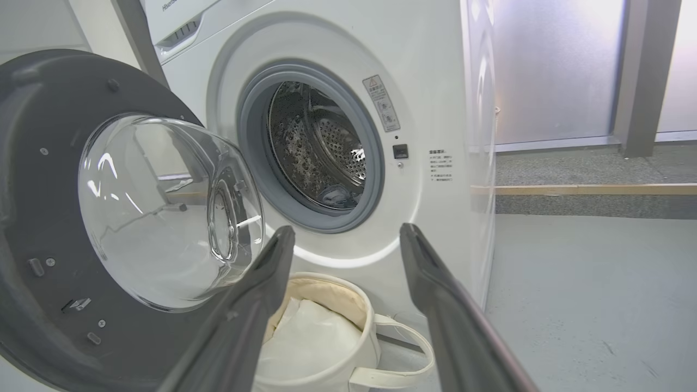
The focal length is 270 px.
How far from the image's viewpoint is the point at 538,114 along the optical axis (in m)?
1.077

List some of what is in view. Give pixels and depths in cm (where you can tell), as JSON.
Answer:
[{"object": "grey gasket", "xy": [263, 167], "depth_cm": 61.7}, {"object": "perforated drum", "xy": [315, 141]}]

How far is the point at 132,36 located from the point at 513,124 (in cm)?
210.8

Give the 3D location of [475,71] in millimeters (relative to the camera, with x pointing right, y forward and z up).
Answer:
(189, 383, 181)

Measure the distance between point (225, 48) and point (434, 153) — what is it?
39.8 centimetres

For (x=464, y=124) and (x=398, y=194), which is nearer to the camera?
(x=464, y=124)

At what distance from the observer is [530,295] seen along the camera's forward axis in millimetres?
679

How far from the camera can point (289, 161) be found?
68.9cm

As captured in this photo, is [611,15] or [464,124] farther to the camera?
[611,15]

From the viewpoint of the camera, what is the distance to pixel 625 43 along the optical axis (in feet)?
2.728

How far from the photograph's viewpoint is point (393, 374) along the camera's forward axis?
0.396 m

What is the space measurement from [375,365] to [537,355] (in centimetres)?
35.5

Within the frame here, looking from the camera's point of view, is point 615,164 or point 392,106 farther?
point 615,164

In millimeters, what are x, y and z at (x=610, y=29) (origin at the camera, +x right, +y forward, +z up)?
(909, 849, 568)

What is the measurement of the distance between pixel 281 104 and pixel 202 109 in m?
0.168

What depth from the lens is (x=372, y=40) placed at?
34.7 centimetres

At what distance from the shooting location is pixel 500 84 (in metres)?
1.082

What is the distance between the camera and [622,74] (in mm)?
886
